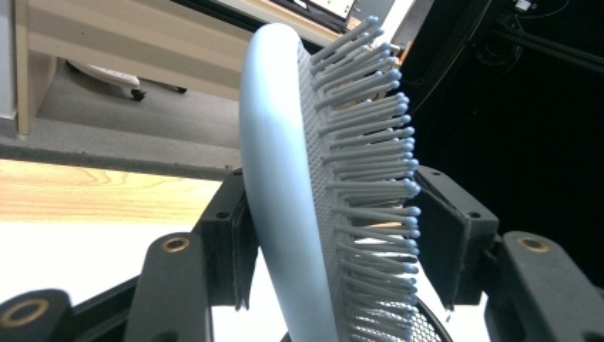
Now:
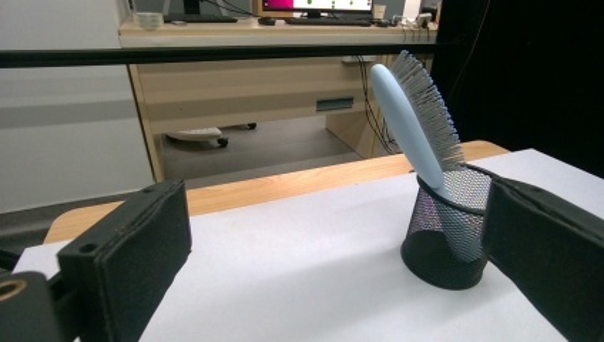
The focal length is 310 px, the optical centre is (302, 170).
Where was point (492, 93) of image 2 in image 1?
[428, 147]
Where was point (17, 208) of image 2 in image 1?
out of view
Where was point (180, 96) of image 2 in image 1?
[86, 16]
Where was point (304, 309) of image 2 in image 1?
out of view
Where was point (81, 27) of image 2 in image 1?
out of view
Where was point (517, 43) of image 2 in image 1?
[465, 108]
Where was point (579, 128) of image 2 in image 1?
[488, 208]
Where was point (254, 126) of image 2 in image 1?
[183, 90]
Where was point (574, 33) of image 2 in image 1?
[513, 119]
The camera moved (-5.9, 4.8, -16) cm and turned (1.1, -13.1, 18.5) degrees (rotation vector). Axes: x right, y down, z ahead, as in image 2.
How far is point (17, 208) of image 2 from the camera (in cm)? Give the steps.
Match in image 1: out of view, so can't triangulate
Estimated depth ≈ 124.3 cm
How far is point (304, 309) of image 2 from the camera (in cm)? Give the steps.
Match in image 1: out of view, so can't triangulate
Estimated depth ≈ 27.6 cm
